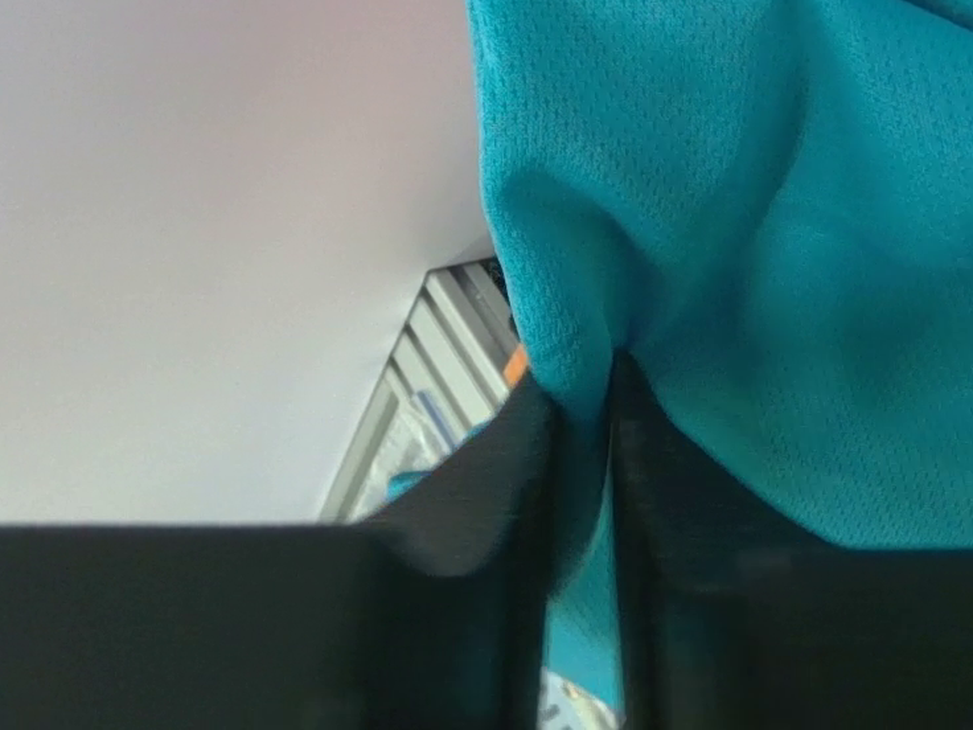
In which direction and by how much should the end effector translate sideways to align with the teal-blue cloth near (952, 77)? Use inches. 2.4 inches right.
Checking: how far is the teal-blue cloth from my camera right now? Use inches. 5.7 inches.
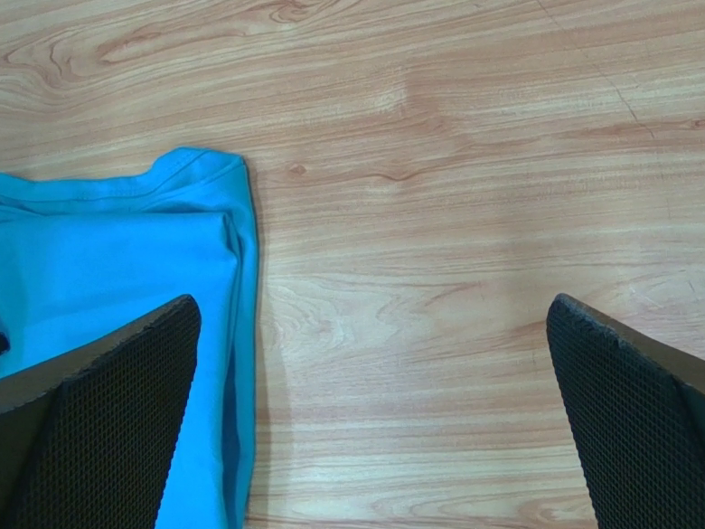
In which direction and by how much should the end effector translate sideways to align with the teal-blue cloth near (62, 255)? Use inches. 7.5 inches left.
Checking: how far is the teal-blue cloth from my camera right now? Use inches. 13.8 inches.
